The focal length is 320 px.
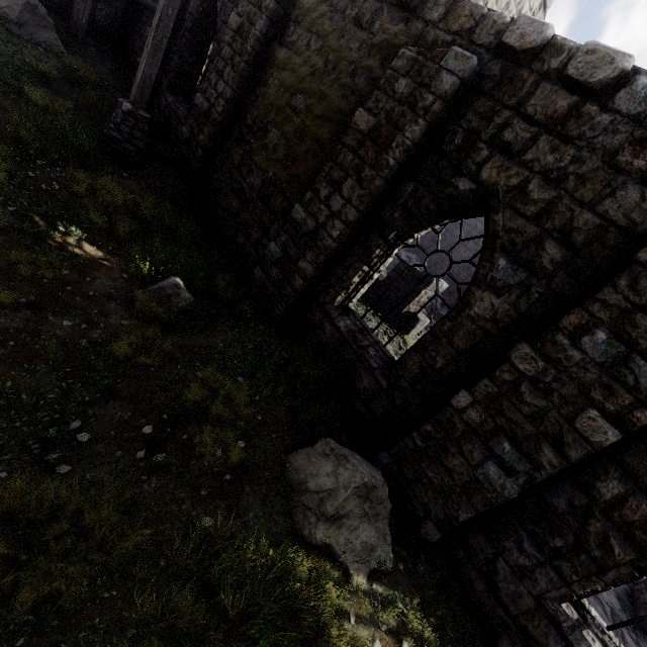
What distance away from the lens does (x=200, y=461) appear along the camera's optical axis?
154 inches

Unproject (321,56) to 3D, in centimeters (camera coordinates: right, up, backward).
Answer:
(-3, 550, -665)

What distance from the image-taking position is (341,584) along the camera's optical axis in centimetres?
367

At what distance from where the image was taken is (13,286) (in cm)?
459

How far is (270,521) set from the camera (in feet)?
12.5

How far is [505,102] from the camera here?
4570 mm

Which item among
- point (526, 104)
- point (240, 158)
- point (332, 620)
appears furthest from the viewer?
point (240, 158)

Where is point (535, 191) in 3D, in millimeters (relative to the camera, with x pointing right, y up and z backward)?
(2828, 1762, -4320)

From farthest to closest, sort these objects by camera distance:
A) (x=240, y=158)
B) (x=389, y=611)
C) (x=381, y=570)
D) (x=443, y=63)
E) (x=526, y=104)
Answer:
1. (x=240, y=158)
2. (x=443, y=63)
3. (x=526, y=104)
4. (x=381, y=570)
5. (x=389, y=611)

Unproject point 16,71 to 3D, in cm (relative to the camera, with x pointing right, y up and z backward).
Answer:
(-737, 606, -777)

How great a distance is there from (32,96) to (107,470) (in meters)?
9.10

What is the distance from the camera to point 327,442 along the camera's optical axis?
462 centimetres

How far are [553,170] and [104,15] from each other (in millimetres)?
20719

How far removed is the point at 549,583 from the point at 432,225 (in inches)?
207

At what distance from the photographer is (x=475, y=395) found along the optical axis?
173 inches

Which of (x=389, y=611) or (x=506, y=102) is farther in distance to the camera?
(x=506, y=102)

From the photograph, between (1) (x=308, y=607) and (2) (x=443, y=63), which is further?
(2) (x=443, y=63)

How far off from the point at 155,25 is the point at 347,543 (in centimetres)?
1035

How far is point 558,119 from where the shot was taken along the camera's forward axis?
165 inches

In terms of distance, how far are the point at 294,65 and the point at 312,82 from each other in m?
0.82

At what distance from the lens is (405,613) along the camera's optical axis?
12.9 ft

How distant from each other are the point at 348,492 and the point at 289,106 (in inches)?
304

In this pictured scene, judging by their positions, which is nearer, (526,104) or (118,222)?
(526,104)
